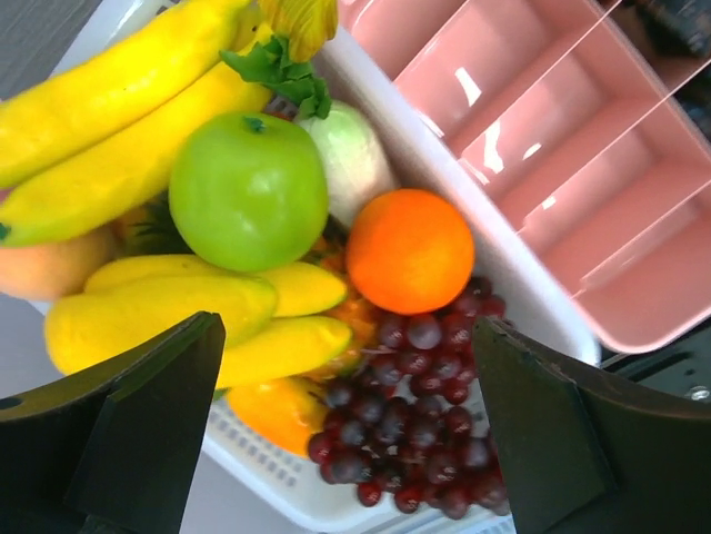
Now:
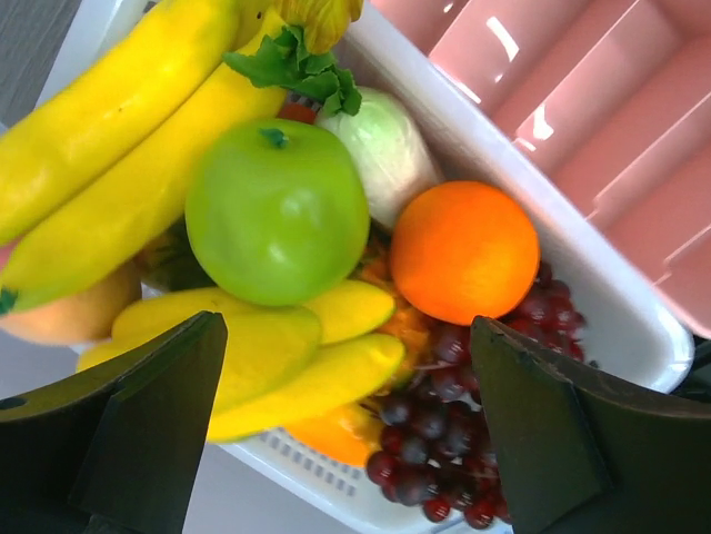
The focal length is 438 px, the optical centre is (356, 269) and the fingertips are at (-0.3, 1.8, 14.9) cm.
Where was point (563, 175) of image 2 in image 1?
[505, 200]
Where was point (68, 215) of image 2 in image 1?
[65, 170]
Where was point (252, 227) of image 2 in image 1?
[227, 196]
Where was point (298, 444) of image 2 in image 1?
[245, 429]
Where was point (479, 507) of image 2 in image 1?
[408, 492]
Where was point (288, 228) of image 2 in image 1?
[258, 201]
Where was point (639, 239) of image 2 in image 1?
[564, 261]
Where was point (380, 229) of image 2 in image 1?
[340, 228]
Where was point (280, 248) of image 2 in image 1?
[249, 218]
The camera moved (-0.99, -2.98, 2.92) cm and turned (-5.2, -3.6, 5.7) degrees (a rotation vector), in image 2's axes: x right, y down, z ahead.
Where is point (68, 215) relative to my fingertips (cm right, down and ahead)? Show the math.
Match in image 1: (65, 170)
Lens distortion: small
Corrected for the turn = (65, 170) rotated by (5.2, 3.6, -5.7) degrees = (87, 160)
Parallax in y = 160 - 215 = -55 px
Pixels from centre = 160 - 269 = -109 px
Depth = (focal length × move down - pixels from centre × move ahead) / parallax = (438 × (-2.98) - (-109) × 2.92) / (-55) = (-1305.24 - (-318.28)) / (-55) = -986.96 / (-55) = 17.9 cm
Right of the camera ≈ -11.9 cm
Down from the camera ≈ -2.3 cm
Offset = (right, down, depth) - fingertips = (-11.9, -2.3, 17.9) - (-0.3, 1.8, 14.9) = (-11.6, -4.1, 3.0) cm
Between the fingers? no
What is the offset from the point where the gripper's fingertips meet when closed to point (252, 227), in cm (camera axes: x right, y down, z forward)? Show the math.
Match in image 1: (227, 196)
Lens distortion: small
Corrected for the turn = (227, 196) rotated by (5.2, 3.6, -5.7) degrees = (246, 168)
Parallax in y = 168 - 227 = -59 px
Pixels from centre = 168 - 269 = -101 px
Depth = (focal length × move down - pixels from centre × move ahead) / parallax = (438 × (-2.98) - (-101) × 2.92) / (-59) = (-1305.24 - (-294.92)) / (-59) = -1010.32 / (-59) = 17.1 cm
Right of the camera = (x - centre x) × depth / focal length = (252 - 356) × 17.1 / 438 = -4.1 cm
Down from the camera = (y - centre y) × depth / focal length = (227 - 269) × 17.1 / 438 = -1.6 cm
Offset = (right, down, depth) - fingertips = (-4.1, -1.6, 17.1) - (-0.3, 1.8, 14.9) = (-3.8, -3.4, 2.2) cm
Between the fingers? no
